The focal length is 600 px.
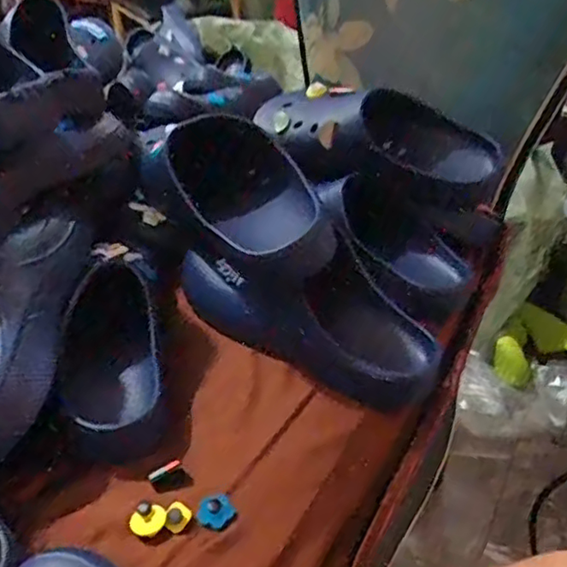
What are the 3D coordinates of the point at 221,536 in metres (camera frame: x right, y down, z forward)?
(-0.044, 0.180, 0.421)

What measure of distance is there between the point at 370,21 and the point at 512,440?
0.907m

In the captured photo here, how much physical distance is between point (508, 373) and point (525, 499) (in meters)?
0.322

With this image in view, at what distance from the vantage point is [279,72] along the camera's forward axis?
1385 millimetres

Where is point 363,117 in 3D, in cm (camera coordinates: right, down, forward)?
(8.6, -17.6, 64.1)

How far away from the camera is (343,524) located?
0.448 meters

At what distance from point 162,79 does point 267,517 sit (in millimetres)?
1098

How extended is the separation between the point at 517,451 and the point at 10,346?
1101 millimetres

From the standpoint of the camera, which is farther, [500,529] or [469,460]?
[469,460]

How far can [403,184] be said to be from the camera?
673 millimetres

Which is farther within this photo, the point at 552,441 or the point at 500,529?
the point at 552,441

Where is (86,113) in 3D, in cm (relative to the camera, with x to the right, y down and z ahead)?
(-21.1, -18.2, 66.5)

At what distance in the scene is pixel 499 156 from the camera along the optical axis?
646 millimetres

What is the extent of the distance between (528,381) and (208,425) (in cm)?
106.1

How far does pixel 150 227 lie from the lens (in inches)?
26.85

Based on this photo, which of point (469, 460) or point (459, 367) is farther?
point (469, 460)

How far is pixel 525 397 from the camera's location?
4.401ft

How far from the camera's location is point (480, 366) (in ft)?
4.549

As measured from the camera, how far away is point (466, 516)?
3.635 feet

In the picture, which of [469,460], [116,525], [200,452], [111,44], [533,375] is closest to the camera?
[116,525]

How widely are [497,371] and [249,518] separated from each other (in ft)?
3.560

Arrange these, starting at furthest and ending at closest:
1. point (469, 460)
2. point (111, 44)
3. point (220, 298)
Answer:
point (469, 460)
point (111, 44)
point (220, 298)

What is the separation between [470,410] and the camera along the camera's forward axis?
132.4cm
